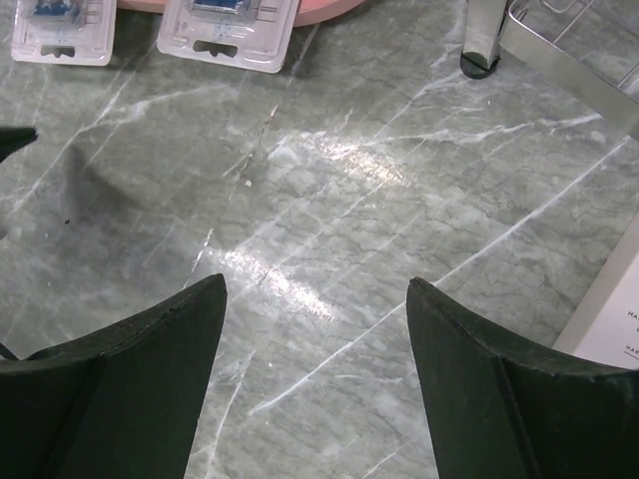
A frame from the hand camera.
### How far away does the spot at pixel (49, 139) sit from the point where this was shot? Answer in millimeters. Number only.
356

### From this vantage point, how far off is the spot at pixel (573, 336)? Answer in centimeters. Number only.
21.7

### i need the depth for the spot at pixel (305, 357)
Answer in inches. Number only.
11.1

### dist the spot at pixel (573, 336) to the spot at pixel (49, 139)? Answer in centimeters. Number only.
44.1

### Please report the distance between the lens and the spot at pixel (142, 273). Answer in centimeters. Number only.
32.5

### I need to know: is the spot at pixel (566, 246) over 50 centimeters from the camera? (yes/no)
no

